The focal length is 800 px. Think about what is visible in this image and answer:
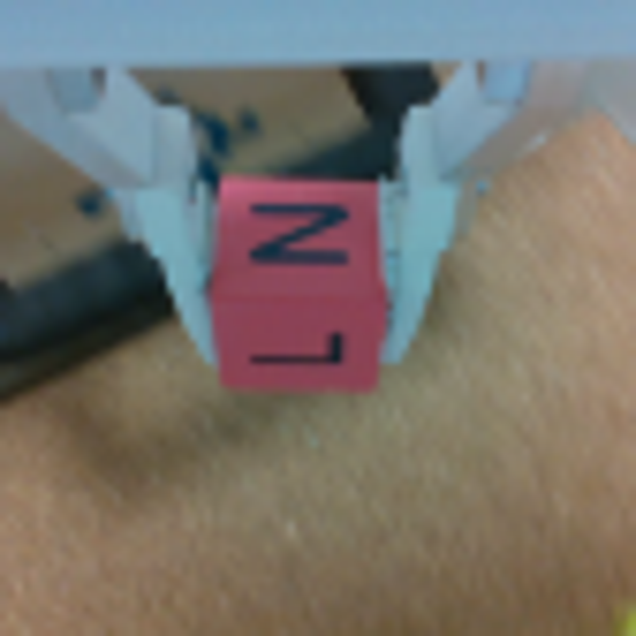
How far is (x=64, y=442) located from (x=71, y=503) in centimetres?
3.3

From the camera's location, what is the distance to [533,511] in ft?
1.314

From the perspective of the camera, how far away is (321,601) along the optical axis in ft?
1.270

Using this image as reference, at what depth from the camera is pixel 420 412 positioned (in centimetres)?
42.3

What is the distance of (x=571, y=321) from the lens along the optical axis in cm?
44.1

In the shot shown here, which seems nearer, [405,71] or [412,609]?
[405,71]

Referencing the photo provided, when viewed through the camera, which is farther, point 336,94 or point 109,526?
point 109,526

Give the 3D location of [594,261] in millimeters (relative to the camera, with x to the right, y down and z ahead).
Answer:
(153, -33, 455)

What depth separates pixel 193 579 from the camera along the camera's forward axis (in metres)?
0.395

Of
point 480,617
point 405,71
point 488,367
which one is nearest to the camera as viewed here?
point 405,71

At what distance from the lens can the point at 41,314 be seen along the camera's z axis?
0.940 ft

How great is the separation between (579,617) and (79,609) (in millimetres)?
239

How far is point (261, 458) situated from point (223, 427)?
27mm

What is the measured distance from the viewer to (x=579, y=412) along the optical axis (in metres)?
0.420

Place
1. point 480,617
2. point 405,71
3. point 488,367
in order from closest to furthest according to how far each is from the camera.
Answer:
point 405,71 → point 480,617 → point 488,367

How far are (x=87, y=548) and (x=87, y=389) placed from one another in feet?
0.276

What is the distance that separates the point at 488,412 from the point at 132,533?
194 mm

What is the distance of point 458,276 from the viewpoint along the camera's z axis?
0.454 m

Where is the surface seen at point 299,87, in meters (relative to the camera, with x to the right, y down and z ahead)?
(-0.012, -0.102, 0.350)

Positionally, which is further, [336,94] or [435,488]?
[435,488]

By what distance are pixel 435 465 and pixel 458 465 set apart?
12mm

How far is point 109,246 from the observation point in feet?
0.975

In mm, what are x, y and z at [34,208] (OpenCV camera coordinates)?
(-123, -47, 339)
